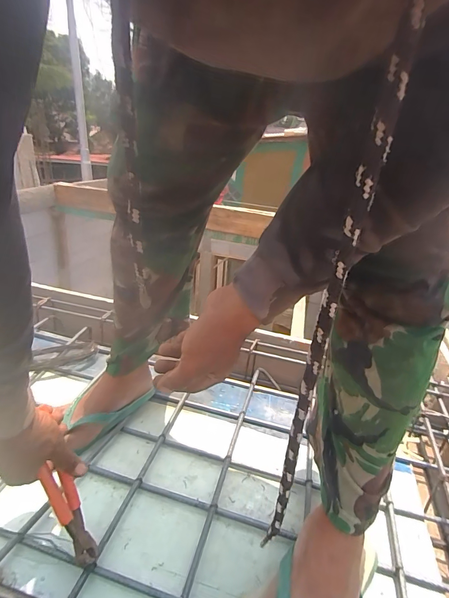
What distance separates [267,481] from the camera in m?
0.623

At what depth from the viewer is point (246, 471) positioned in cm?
64.8

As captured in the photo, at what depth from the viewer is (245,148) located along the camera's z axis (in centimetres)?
52.9

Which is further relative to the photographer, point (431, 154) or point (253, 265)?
point (253, 265)

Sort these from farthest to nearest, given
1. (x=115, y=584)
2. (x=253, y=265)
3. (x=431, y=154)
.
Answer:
(x=115, y=584), (x=253, y=265), (x=431, y=154)

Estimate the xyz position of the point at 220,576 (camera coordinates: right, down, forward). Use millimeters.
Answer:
(-6, 401, 488)

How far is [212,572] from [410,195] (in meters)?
0.555

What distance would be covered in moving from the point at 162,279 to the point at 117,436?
0.337 meters

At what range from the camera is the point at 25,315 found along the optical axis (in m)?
0.352

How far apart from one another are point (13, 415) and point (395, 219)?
1.447 feet

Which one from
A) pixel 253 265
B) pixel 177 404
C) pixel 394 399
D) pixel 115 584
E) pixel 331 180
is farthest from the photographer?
pixel 177 404

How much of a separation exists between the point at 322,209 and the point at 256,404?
61.7 cm

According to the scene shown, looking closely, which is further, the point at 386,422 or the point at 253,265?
the point at 386,422

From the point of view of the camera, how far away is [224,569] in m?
0.497

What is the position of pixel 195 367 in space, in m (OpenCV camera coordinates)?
(-0.030, 0.072, 0.354)

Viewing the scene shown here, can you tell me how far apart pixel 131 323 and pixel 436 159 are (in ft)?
1.754

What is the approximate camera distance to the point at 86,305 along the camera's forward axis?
0.972 metres

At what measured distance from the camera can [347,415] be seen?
444 millimetres

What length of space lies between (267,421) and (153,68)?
2.263 ft

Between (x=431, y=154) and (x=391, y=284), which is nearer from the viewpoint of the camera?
(x=431, y=154)

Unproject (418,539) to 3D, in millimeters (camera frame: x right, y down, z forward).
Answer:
(322, 399, 560)

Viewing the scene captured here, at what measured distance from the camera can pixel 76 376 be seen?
85.3 centimetres

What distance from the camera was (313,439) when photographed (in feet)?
1.902
